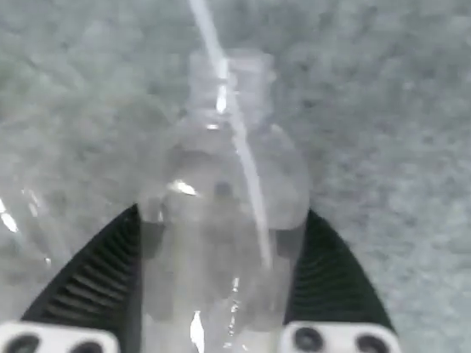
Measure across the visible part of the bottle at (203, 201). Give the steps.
Real size ≈ 5.2 cm
Opposite edges: (139, 201), (309, 201)
Apparent size = 309 − 139 = 170 px
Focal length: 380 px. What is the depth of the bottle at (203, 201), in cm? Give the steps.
Depth = focal length × real size / apparent size = 380 × 5.2 / 170 = 11.6 cm
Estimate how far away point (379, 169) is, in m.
0.120
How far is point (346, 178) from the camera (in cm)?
12.1
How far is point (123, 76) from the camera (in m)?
0.107
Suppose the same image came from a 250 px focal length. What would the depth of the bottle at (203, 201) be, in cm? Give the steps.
Depth = focal length × real size / apparent size = 250 × 5.2 / 170 = 7.6 cm
